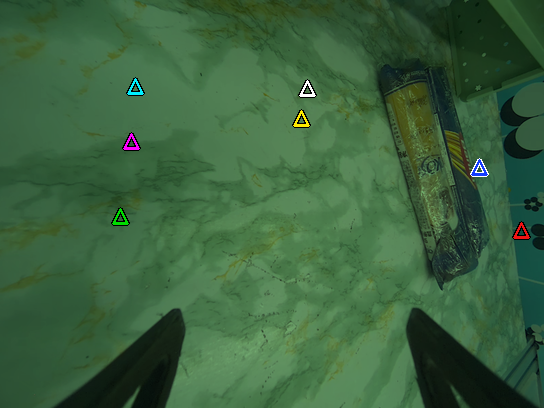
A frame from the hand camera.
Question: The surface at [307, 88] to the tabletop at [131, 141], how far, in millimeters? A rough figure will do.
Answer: about 159 mm

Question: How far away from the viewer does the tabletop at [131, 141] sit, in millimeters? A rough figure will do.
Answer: about 152 mm

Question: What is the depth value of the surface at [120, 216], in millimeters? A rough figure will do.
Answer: about 148 mm

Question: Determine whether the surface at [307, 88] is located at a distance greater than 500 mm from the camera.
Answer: no

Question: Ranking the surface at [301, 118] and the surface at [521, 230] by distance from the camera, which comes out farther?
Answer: the surface at [521, 230]

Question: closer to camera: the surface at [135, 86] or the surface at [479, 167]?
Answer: the surface at [135, 86]

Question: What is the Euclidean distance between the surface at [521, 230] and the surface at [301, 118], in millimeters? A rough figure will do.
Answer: about 678 mm

